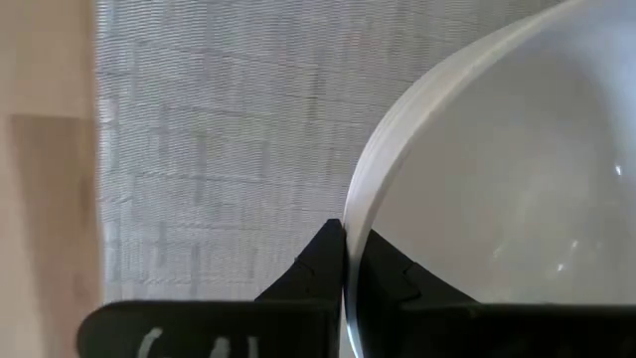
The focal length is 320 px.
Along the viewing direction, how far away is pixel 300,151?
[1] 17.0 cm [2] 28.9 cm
[1] 17.0 cm
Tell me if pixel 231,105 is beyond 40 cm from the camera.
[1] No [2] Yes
[1] No
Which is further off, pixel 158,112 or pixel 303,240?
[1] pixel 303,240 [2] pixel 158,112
[1] pixel 303,240
